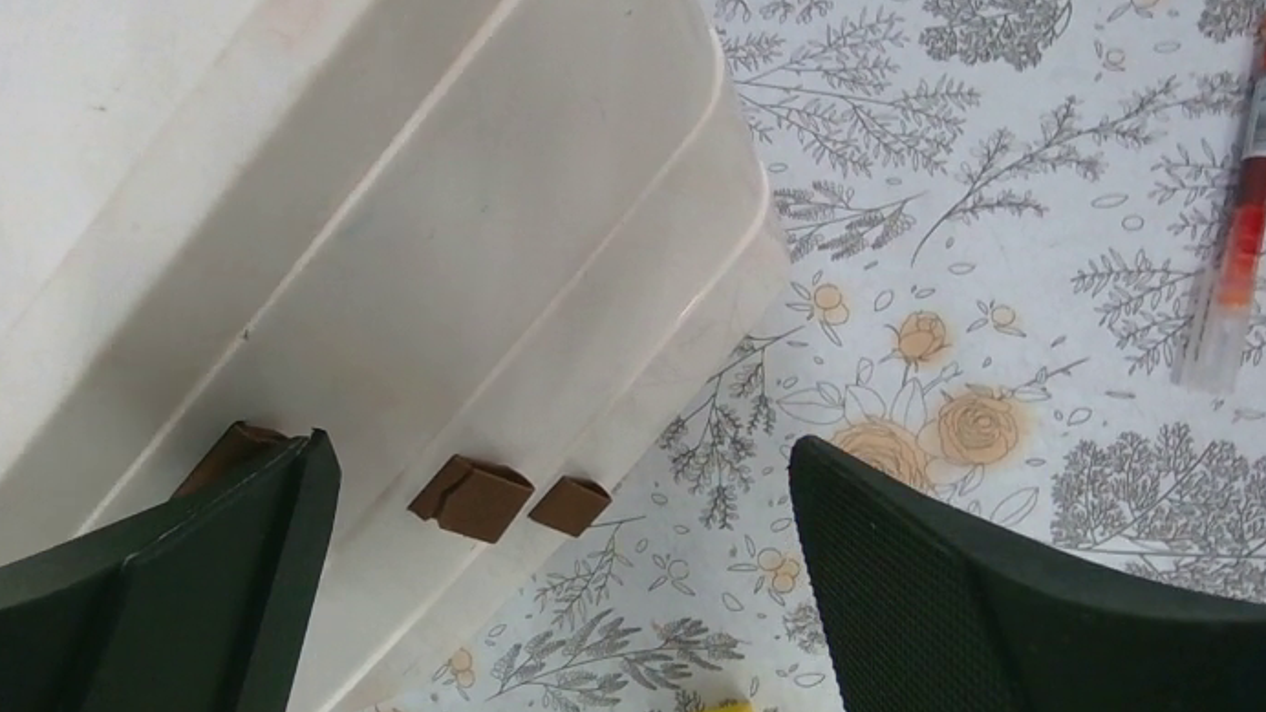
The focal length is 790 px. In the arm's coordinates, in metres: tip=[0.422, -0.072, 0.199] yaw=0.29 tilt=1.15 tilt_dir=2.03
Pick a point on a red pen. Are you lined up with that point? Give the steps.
Red pen: pixel (1213, 354)
Where the gripper would land if it went straight down: (723, 495)
Gap right in the picture ~ 0.169 m
Gap up in the picture ~ 0.042 m
Picture right, in the arm's axes = (cos(yaw), sin(yaw)) = (cos(0.29), sin(0.29)) = (0.958, 0.286)
Picture up, in the arm's axes = (-sin(yaw), cos(yaw)) = (-0.286, 0.958)
Move = gap right * picture right + gap up * picture up = 0.169 * (0.958, 0.286) + 0.042 * (-0.286, 0.958) = (0.150, 0.089) m
Target = tip + move = (0.422, -0.072) + (0.150, 0.089) = (0.572, 0.017) m
Distance to move = sqrt(0.150**2 + 0.089**2) = 0.174 m
Lined up (within 0.02 m)? 0.174 >= 0.02, so no
